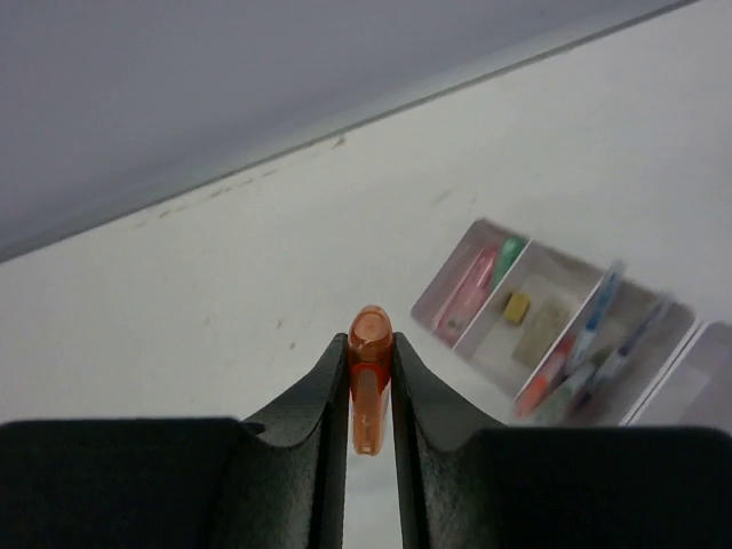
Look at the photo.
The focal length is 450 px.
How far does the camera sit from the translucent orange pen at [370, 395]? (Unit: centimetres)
About 13.6 centimetres
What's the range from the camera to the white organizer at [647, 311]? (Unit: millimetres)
About 243 millimetres
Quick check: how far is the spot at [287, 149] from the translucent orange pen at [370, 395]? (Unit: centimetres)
About 41.4 centimetres
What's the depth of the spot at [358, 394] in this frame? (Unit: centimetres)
About 13.6 centimetres
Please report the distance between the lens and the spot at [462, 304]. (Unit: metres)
About 0.332 metres
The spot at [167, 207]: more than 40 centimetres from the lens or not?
Yes
